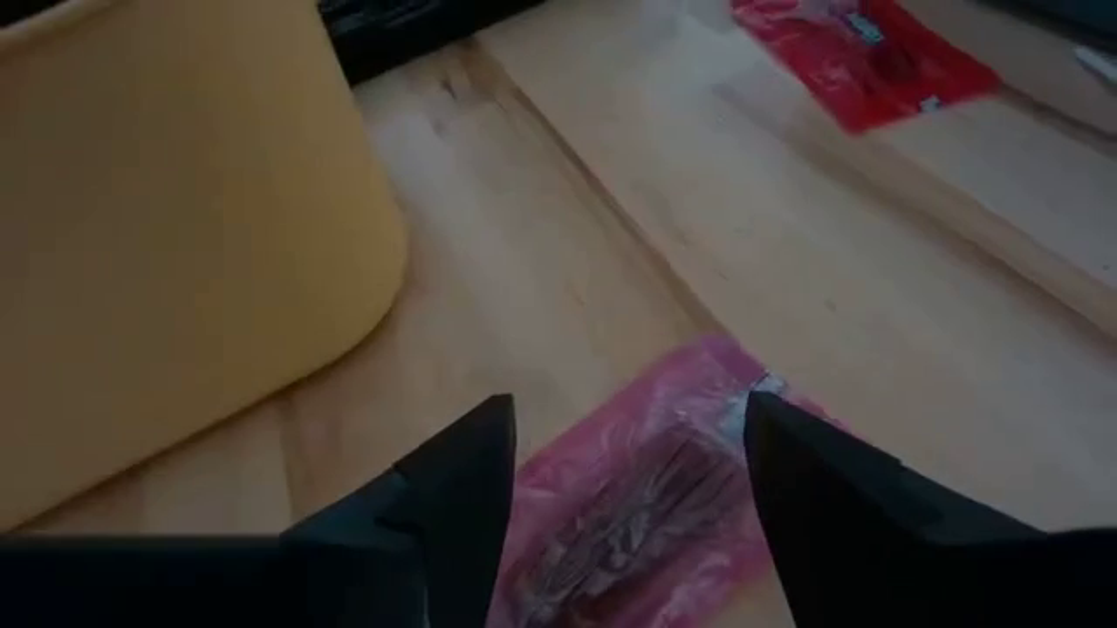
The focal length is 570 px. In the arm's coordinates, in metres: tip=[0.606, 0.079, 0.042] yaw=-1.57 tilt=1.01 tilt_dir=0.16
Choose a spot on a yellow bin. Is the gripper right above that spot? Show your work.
Yellow bin: at (203, 238)
Going straight down, the gripper lands at: (646, 490)
Offset right in the picture ≈ -0.091 m
Offset up in the picture ≈ 0.042 m
Picture right, in the arm's axes = (cos(yaw), sin(yaw)) = (cos(-1.57), sin(-1.57)) = (0.001, -1.000)
Picture up, in the arm's axes = (-sin(yaw), cos(yaw)) = (1.000, 0.001)
Move = offset right × picture right + offset up × picture up = -0.091 × (0.001, -1.000) + 0.042 × (1.000, 0.001) = (0.042, 0.091) m
Goal = tip + move = (0.606, 0.079) + (0.042, 0.091) = (0.648, 0.170) m
Length of the move = √(0.042² + 0.091²) = 0.100 m
Lined up (within 0.02 m)? 0.100 ≥ 0.02, so no
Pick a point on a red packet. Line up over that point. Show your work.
Red packet: at (878, 68)
Going straight down, the gripper lands at: (646, 490)
Offset right in the picture ≈ 0.105 m
Offset up in the picture ≈ 0.160 m
Picture right, in the arm's axes = (cos(yaw), sin(yaw)) = (cos(-1.57), sin(-1.57)) = (0.001, -1.000)
Picture up, in the arm's axes = (-sin(yaw), cos(yaw)) = (1.000, 0.001)
Move = offset right × picture right + offset up × picture up = 0.105 × (0.001, -1.000) + 0.160 × (1.000, 0.001) = (0.160, -0.105) m
Goal = tip + move = (0.606, 0.079) + (0.160, -0.105) = (0.766, -0.026) m
Length of the move = √(0.160² + (-0.105)²) = 0.191 m
Lined up before the move (within 0.02 m)? 0.191 ≥ 0.02, so no
